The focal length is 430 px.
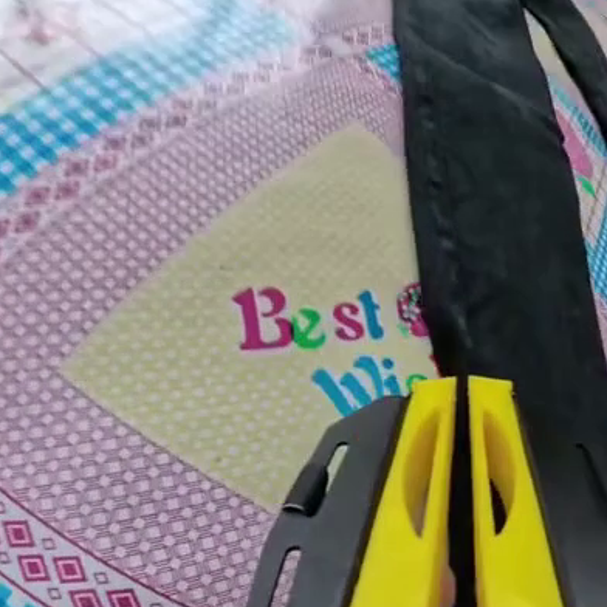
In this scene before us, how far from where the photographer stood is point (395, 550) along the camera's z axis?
6.9cm

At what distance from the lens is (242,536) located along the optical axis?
0.379ft

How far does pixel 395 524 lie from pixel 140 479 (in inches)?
2.87

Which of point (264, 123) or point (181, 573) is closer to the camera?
point (181, 573)

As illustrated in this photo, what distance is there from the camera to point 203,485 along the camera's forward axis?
0.12 m

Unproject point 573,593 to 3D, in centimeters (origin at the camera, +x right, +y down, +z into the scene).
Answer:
(4.1, 4.7, 5.0)

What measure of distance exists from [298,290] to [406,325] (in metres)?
0.04

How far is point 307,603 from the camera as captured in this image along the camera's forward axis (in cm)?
6.3

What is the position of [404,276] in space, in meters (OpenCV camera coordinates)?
(0.039, -0.011, 0.170)

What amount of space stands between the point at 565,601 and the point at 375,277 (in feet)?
0.42

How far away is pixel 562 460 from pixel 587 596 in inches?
1.30

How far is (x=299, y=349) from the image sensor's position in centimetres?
14.3

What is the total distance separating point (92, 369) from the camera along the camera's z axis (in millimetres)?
118

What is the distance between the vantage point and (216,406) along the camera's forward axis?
0.13 metres

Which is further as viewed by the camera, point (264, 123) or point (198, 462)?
point (264, 123)

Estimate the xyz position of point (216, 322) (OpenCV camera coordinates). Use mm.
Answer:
(-27, 5, 136)

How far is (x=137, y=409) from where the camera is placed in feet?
0.39

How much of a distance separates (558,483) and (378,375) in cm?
8.2

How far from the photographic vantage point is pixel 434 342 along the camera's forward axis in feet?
0.54

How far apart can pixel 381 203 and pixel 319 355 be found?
0.238 feet

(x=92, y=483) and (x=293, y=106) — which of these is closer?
(x=92, y=483)
